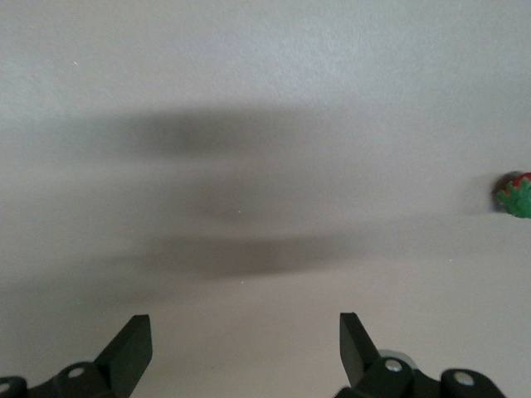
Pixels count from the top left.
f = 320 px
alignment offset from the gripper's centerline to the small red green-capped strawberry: Right: 18.1 cm / up: 5.4 cm
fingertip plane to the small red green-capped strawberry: 5.8 cm
